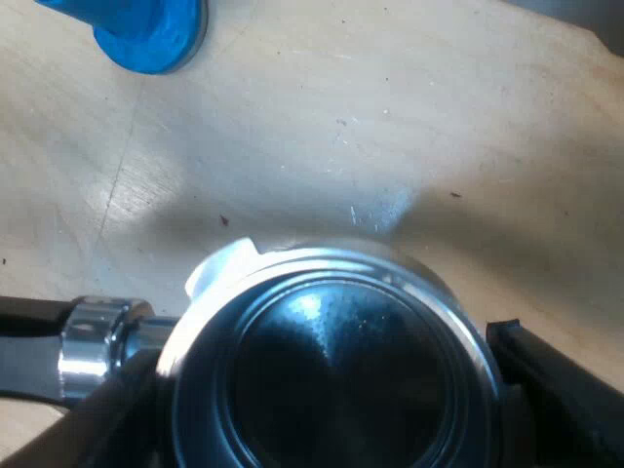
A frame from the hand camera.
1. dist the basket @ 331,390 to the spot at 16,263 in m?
0.240 metres
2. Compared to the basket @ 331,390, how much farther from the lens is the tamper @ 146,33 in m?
0.130 metres
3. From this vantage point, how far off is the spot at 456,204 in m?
0.237 metres
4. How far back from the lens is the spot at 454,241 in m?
0.239 metres
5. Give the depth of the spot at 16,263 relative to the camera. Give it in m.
0.298 metres
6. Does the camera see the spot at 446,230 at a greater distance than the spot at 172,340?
Yep
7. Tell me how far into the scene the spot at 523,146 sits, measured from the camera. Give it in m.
0.228 metres
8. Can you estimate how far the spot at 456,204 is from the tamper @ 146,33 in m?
0.143 metres
